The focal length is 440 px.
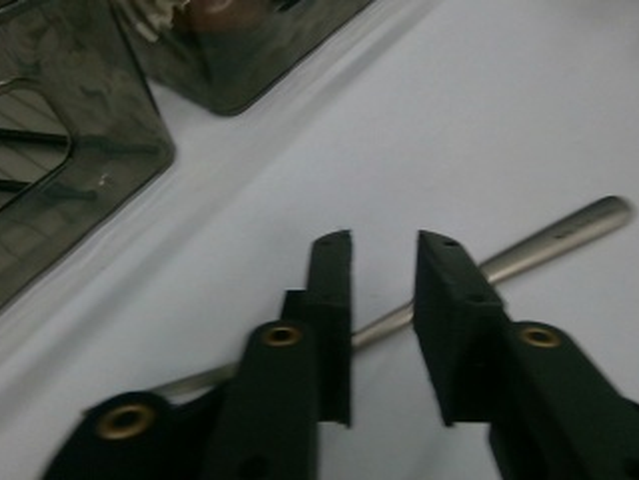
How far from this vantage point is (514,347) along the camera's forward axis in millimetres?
67

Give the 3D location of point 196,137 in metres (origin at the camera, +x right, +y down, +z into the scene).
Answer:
(-0.054, -0.045, 0.194)

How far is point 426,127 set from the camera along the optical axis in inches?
7.47

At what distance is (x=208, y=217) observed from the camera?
6.71 inches

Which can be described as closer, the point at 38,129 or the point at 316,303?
the point at 316,303

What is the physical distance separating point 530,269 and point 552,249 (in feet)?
0.035

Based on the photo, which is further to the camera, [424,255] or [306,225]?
[306,225]

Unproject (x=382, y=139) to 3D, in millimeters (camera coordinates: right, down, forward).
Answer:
(28, -44, 187)

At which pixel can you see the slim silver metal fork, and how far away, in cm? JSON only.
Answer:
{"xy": [562, 233], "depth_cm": 15.2}

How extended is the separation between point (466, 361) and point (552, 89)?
17.7 cm

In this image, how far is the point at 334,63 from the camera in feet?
0.708

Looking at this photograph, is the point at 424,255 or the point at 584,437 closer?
the point at 584,437

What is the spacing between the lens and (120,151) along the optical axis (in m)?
0.160

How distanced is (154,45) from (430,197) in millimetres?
132

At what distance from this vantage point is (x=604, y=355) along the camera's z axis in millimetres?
133

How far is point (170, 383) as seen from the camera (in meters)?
0.137

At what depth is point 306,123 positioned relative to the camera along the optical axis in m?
0.195

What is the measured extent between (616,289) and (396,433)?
0.092 meters
